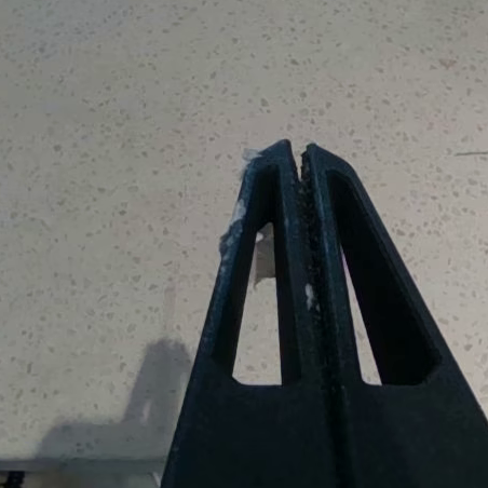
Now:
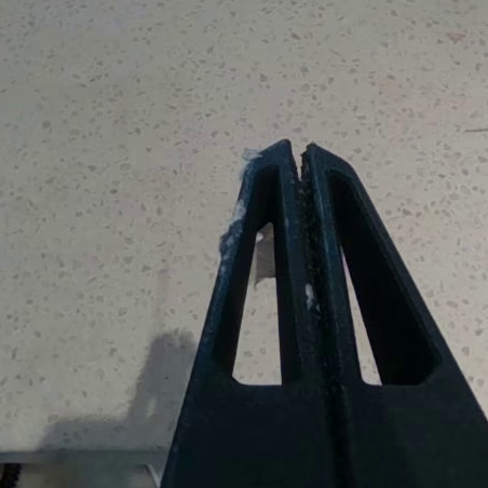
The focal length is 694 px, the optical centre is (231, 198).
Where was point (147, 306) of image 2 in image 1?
[154, 322]
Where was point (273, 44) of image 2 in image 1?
[273, 70]
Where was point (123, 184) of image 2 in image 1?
[131, 205]
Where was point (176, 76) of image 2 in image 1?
[181, 101]
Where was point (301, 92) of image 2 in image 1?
[300, 116]
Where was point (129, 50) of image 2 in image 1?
[135, 75]
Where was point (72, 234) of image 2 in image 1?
[83, 254]
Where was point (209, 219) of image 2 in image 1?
[213, 239]
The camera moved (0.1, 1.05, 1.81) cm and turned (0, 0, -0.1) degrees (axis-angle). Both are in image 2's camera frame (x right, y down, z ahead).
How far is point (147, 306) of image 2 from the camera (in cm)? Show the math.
Same point in image 1: (154, 322)
Lens distortion: small
With the camera's turn undone = (154, 322) rotated by (0, 0, 0.1) degrees = (154, 322)
Parallax in y = 322 - 306 = 16 px
Pixels from centre = 322 - 198 = 124 px
Depth = (focal length · move down - pixels from centre · move ahead) / parallax = (694 · 1.05 - 124 · 1.81) / 16 = (728.7 - 224.44) / 16 = 504.26 / 16 = 31.5 cm
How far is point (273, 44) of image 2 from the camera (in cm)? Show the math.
Same point in image 1: (273, 70)
Lens distortion: small
With the camera's turn undone = (273, 70) rotated by (0, 0, 0.1) degrees = (273, 70)
Parallax in y = 70 - 44 = 26 px
Pixels from centre = 70 - 198 = -128 px
Depth = (focal length · move down - pixels from centre · move ahead) / parallax = (694 · 1.05 - (-128) · 1.81) / 26 = (728.7 - (-231.68)) / 26 = 960.38 / 26 = 36.9 cm
